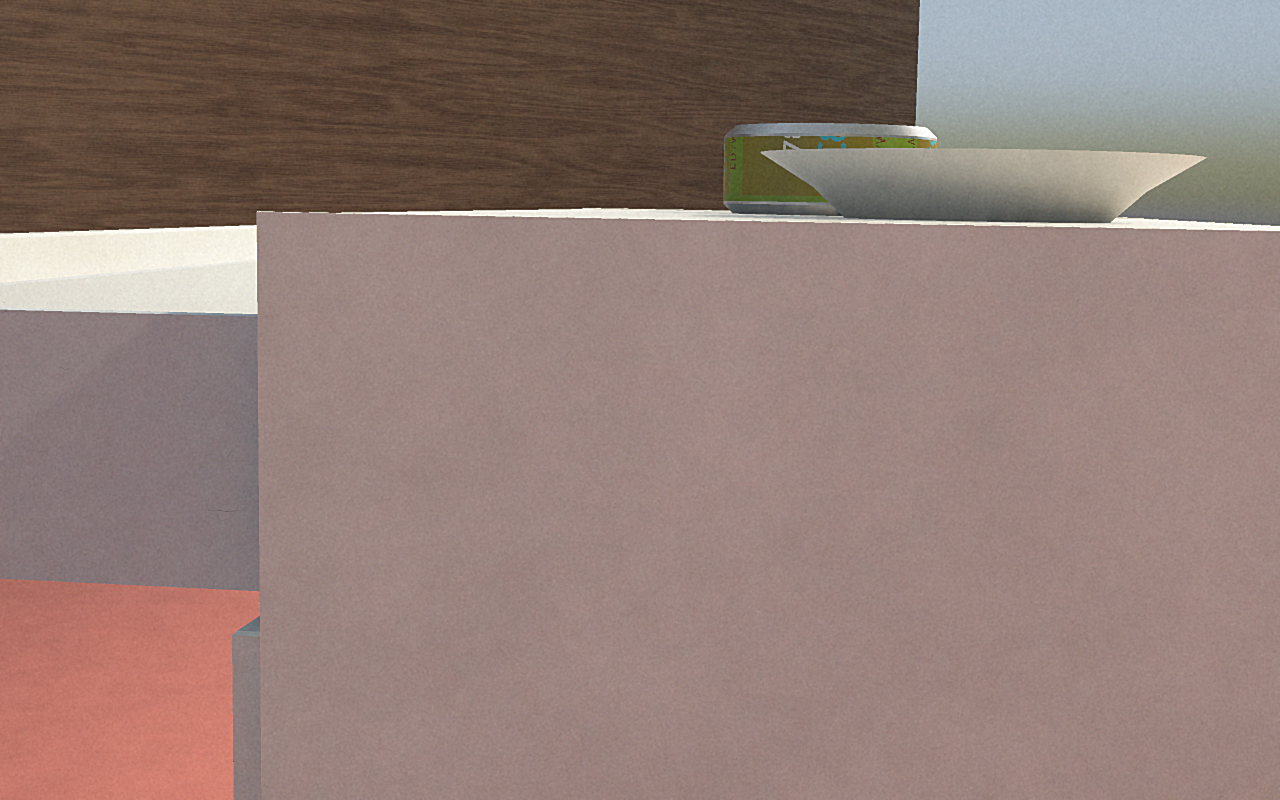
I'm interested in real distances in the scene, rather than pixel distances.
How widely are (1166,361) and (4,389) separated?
0.276 m

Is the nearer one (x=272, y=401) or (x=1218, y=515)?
(x=1218, y=515)

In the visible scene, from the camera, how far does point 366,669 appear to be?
0.407 m

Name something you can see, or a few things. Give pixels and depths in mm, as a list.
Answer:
- plate (981, 182): 507 mm

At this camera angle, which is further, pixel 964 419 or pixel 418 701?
pixel 418 701

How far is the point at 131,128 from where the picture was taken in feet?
12.716

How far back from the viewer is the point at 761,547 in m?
0.391

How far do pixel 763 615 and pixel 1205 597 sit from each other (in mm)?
97

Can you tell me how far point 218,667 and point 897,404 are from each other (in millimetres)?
1459

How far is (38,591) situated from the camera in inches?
80.67

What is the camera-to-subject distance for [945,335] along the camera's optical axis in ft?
1.247

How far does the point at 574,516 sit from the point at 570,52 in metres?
4.570

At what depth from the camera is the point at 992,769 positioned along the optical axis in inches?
15.34

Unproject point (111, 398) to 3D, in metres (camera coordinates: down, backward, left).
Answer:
(0.000, -0.423, 0.130)

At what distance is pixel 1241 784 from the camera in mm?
382

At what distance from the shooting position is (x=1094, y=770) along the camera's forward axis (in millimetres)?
387

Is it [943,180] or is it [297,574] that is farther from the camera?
[943,180]

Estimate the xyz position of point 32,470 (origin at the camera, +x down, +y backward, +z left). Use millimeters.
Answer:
(17, -428, 151)
